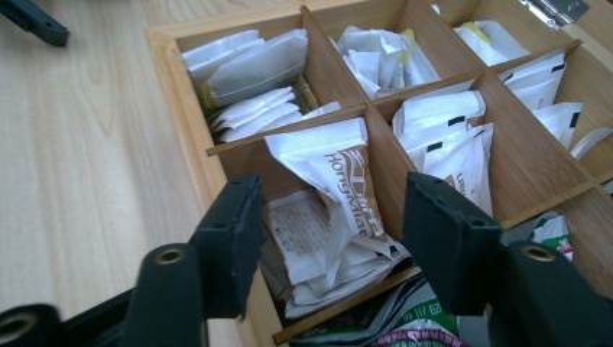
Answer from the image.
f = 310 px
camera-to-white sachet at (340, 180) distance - 12.0 centimetres
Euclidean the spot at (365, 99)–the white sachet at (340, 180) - 4.2 centimetres
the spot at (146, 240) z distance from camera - 17.6 centimetres
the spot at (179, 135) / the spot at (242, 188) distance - 5.3 centimetres
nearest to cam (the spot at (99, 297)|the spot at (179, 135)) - the spot at (179, 135)
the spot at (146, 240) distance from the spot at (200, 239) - 12.8 centimetres
